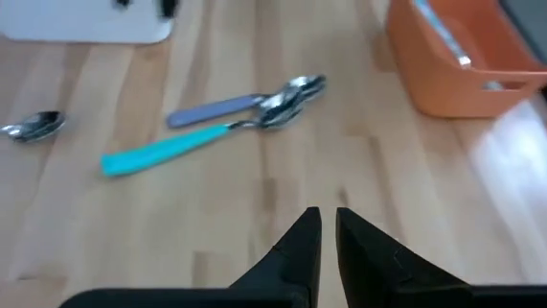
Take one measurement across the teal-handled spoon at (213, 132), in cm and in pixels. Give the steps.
Real size ≈ 19.2 cm
Endpoints: (104, 173), (302, 100)
Size in the image = sqrt((302 - 104)^2 + (173 - 100)^2) = 211 px
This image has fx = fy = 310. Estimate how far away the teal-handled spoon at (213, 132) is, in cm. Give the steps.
Depth = focal length * real size / size in the image = 310 * 19.2 / 211 = 28.2 cm
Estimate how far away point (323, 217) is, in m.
0.269
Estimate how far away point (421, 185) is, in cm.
29.7
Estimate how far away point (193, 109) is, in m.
0.309
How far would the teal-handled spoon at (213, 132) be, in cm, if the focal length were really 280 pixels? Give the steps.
Depth = focal length * real size / size in the image = 280 * 19.2 / 211 = 25.5 cm
